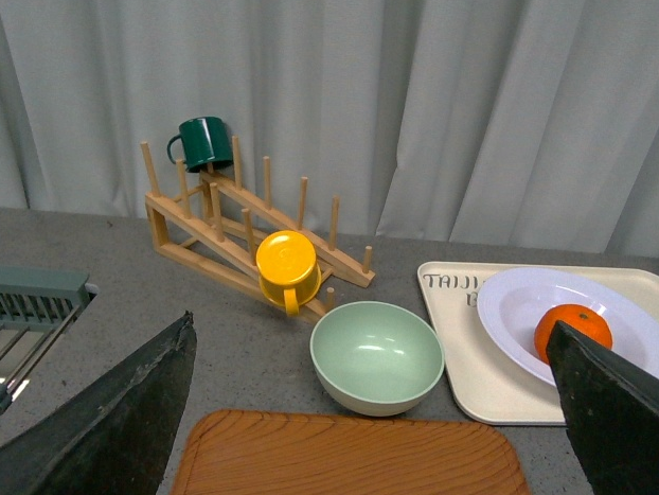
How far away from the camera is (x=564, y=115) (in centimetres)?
61.0

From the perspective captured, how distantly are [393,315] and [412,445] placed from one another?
143mm

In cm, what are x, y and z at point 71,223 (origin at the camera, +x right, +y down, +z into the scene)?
(-43.5, -4.1, 70.8)

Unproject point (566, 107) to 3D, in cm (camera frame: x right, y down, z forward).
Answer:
(33.9, -20.0, 60.4)

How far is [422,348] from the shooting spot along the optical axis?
46.0cm

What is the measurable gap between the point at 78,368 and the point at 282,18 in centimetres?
49.4

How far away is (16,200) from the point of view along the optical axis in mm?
728

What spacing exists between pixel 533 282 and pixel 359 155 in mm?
307

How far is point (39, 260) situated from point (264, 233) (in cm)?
33.2

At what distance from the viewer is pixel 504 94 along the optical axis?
579 mm

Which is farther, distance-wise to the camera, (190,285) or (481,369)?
(190,285)

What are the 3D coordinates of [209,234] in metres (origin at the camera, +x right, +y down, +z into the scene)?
(-0.158, -0.017, 0.557)

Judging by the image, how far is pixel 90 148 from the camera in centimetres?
67.0

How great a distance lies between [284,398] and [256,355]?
0.07m

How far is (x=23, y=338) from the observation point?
1.807ft

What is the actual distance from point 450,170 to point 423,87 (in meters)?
0.15

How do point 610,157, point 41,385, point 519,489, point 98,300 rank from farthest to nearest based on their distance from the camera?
point 610,157 > point 98,300 > point 41,385 > point 519,489

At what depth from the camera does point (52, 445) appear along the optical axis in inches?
2.39

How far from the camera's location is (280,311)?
553 millimetres

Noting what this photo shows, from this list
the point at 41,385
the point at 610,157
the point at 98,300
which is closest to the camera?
the point at 41,385

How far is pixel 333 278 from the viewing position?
2.031 feet

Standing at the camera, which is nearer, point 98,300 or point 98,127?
point 98,300

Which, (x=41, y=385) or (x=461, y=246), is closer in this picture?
(x=41, y=385)
